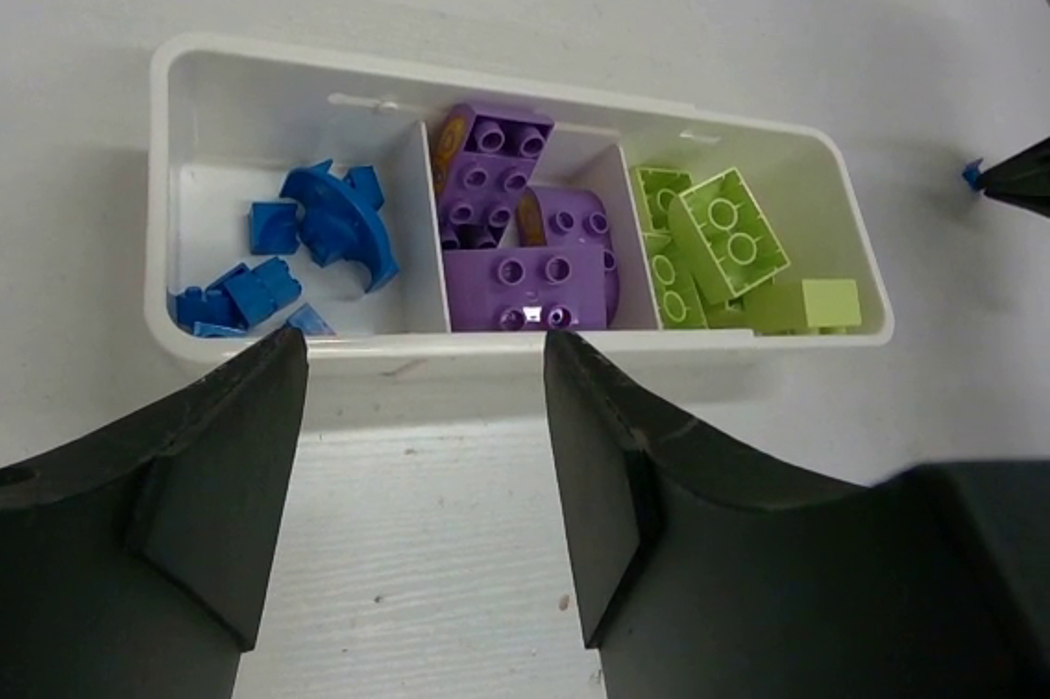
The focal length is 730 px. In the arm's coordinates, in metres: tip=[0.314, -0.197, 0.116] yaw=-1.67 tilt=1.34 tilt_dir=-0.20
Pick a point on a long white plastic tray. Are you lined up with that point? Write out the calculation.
Long white plastic tray: pixel (246, 111)
Spot straight below the gripper: (312, 441)
Error right in the picture ~ -0.039 m
Error up in the picture ~ 0.097 m
Picture right, in the arm's axes = (cos(yaw), sin(yaw)) = (cos(-1.67), sin(-1.67)) = (-0.099, -0.995)
Picture up, in the arm's axes = (-sin(yaw), cos(yaw)) = (0.995, -0.099)
Move = error right * picture right + error up * picture up = -0.039 * (-0.099, -0.995) + 0.097 * (0.995, -0.099) = (0.100, 0.029) m
New position = tip + move = (0.314, -0.197) + (0.100, 0.029) = (0.414, -0.168) m
Length of the move = sqrt(0.100**2 + 0.029**2) = 0.104 m
Lined up (within 0.02 m)? 0.104 >= 0.02, so no
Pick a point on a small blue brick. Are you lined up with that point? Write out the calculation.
Small blue brick: pixel (270, 219)
Spot straight below the gripper: (312, 441)
Error right in the picture ~ -0.024 m
Error up in the picture ~ 0.071 m
Picture right, in the arm's axes = (cos(yaw), sin(yaw)) = (cos(-1.67), sin(-1.67)) = (-0.099, -0.995)
Picture up, in the arm's axes = (-sin(yaw), cos(yaw)) = (0.995, -0.099)
Move = error right * picture right + error up * picture up = -0.024 * (-0.099, -0.995) + 0.071 * (0.995, -0.099) = (0.073, 0.017) m
New position = tip + move = (0.314, -0.197) + (0.073, 0.017) = (0.387, -0.180) m
Length of the move = sqrt(0.073**2 + 0.017**2) = 0.075 m
Lined up (within 0.02 m)? 0.075 >= 0.02, so no
